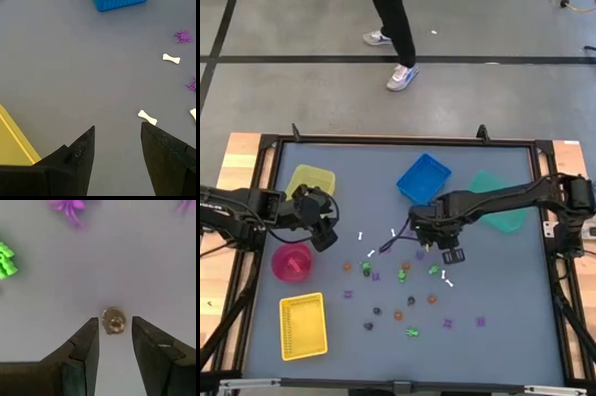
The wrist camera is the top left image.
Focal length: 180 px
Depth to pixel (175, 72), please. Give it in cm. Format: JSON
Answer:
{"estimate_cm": 25.4}
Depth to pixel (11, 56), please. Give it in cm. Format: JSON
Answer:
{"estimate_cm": 26.0}
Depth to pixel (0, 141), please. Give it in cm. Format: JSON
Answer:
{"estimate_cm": 21.2}
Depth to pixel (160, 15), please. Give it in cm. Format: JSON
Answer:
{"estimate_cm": 29.5}
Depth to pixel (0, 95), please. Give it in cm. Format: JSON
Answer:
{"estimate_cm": 23.6}
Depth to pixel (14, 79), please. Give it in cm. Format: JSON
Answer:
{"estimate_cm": 24.6}
